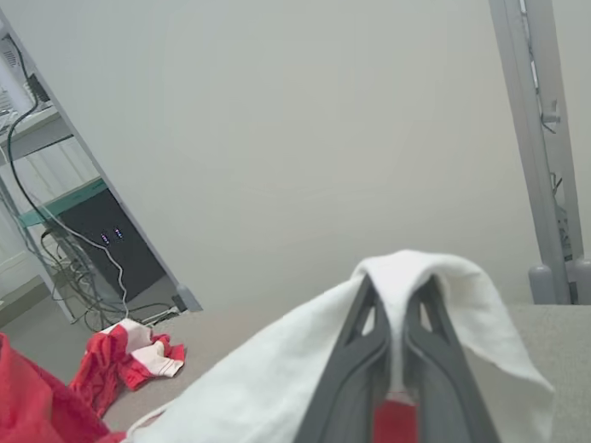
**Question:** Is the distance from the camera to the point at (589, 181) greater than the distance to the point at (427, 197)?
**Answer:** No.

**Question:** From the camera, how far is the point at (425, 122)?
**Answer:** Roughly 62.6cm from the viewpoint.

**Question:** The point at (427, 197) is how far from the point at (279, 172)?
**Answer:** That's roughly 30.0cm.

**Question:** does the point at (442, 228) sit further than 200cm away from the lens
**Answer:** No.

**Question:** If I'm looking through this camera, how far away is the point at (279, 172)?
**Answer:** Roughly 84.7cm from the viewpoint.

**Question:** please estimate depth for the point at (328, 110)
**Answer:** 71.4cm or so.

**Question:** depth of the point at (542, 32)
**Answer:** Close to 48.3cm.

